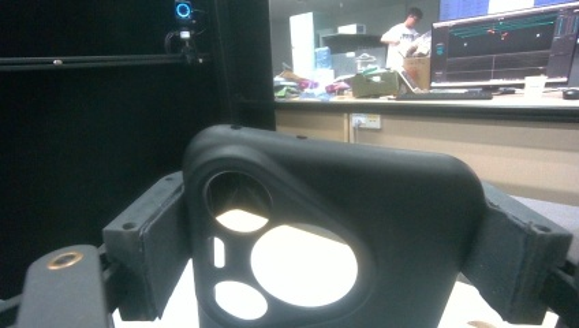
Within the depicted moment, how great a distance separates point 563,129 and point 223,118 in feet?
4.920

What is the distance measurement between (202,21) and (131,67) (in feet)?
1.312

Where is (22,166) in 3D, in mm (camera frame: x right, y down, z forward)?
(-921, 6, 1017)

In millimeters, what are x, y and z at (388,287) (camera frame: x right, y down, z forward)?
(28, 34, 82)

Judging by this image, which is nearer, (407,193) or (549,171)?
(407,193)

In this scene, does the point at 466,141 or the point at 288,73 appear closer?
the point at 466,141

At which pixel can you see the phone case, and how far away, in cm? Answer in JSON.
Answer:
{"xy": [383, 226], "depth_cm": 7.8}

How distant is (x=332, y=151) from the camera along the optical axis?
77 millimetres

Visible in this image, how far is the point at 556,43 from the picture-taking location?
1.390 m

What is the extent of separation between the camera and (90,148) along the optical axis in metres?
1.171

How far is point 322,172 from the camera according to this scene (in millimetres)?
77

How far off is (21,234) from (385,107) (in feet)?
4.578

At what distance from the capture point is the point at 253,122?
60.85 inches

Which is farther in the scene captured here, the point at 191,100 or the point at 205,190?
the point at 191,100

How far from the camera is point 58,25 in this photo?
1067 millimetres

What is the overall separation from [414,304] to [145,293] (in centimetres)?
7.1

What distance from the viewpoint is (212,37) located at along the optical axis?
1.441m

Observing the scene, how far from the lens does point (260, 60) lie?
1.413 m
